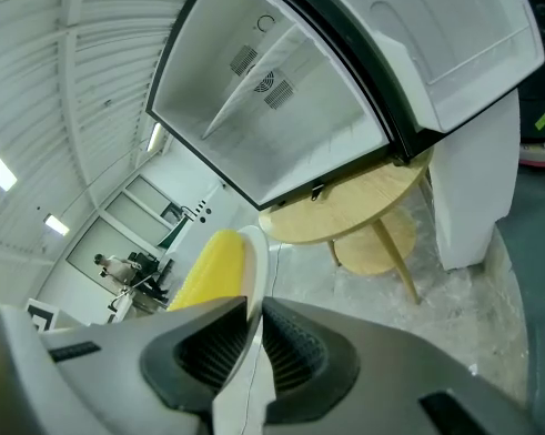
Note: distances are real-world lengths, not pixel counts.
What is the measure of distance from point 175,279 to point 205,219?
178.0 centimetres

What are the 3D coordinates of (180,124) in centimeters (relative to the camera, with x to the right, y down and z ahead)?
(-24.9, -25.8, 39.0)

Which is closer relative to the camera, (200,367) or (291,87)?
(200,367)

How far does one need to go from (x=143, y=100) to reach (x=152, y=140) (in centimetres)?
137.7

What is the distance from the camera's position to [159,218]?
14.382 feet

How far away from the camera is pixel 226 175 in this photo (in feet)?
1.517

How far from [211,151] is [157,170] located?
17.194 feet

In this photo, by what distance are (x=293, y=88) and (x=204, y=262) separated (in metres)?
0.506

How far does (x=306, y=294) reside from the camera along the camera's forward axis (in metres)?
1.047

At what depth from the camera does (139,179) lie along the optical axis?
4.155m

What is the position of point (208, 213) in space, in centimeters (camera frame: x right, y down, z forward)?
(-107.3, -6.7, 267.6)

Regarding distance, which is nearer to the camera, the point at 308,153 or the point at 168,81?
the point at 168,81

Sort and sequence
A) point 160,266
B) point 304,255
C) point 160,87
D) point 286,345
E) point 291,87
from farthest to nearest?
1. point 160,266
2. point 304,255
3. point 291,87
4. point 160,87
5. point 286,345

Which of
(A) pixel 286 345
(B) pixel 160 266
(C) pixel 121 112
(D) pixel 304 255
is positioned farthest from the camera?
(B) pixel 160 266

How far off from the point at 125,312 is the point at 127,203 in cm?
404.7

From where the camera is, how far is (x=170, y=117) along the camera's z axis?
1.221 feet

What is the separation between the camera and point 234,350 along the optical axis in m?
0.089

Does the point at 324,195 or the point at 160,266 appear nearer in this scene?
the point at 324,195

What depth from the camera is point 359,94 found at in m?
0.228

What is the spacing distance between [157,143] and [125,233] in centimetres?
274.0

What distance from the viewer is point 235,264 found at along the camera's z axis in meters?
0.139

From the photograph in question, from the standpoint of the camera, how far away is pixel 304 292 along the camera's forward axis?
3.505ft

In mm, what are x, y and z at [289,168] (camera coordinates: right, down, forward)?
(53, -155, 516)
